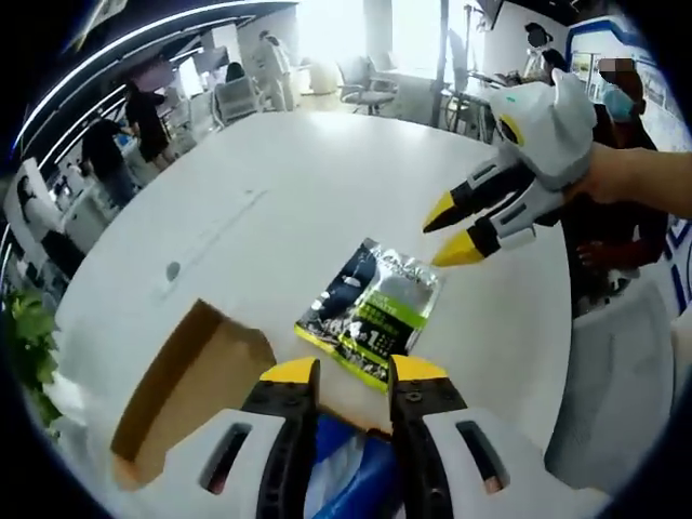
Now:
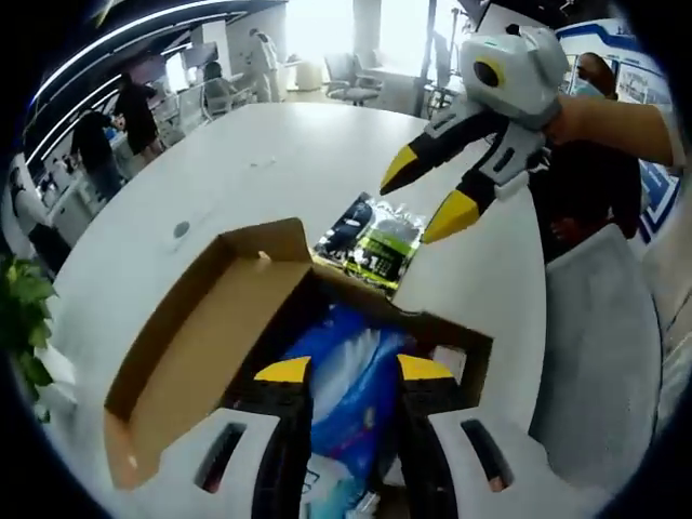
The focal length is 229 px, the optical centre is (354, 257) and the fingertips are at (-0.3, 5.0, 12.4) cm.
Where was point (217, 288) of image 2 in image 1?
[205, 353]
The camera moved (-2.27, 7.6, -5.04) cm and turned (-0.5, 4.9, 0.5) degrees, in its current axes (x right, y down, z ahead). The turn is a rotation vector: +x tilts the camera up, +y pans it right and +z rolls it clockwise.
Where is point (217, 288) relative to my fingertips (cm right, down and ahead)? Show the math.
Same point in image 1: (205, 353)
Lens distortion: too large to triangulate
Depth ≈ 23.2 cm
Right of the camera ≈ -16.0 cm
Down from the camera ≈ 3.6 cm
From the fingertips = (right, down, depth) − fingertips = (-16.0, 3.6, 23.2) − (-0.3, 5.0, 12.4) = (-15.7, -1.4, 10.8) cm
If I closed now, would that point be between the fingertips? no
